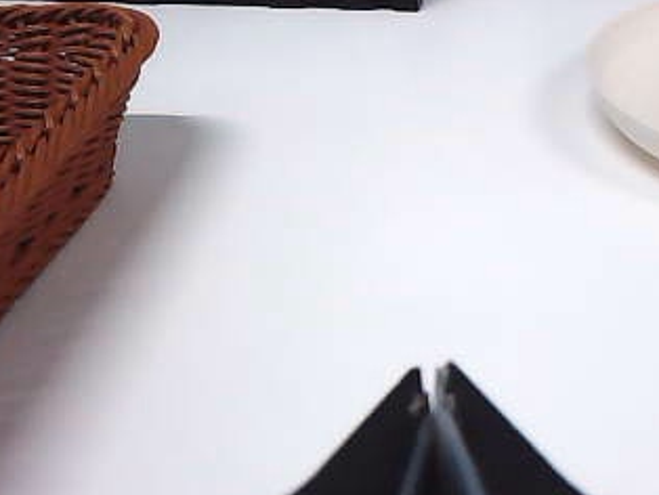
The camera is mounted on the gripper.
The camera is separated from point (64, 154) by thirty-three centimetres.
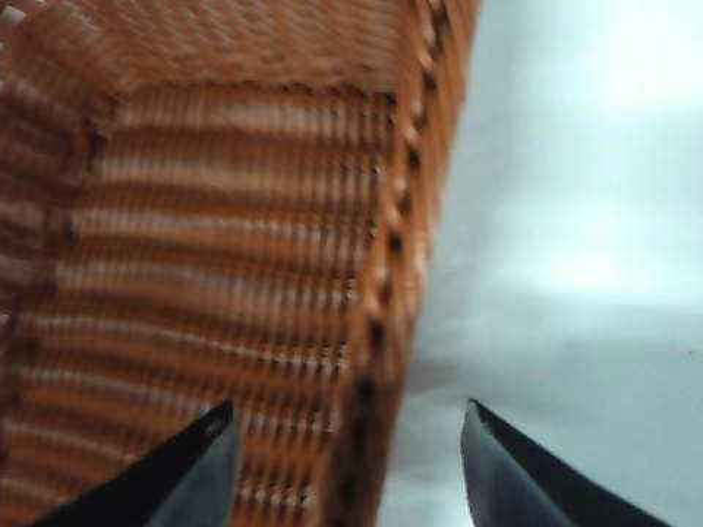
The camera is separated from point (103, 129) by twenty-seven centimetres.
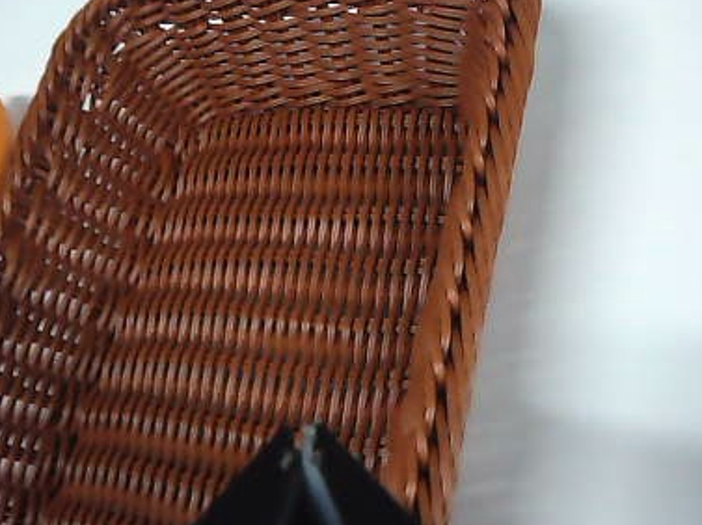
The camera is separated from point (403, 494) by twenty-one centimetres.
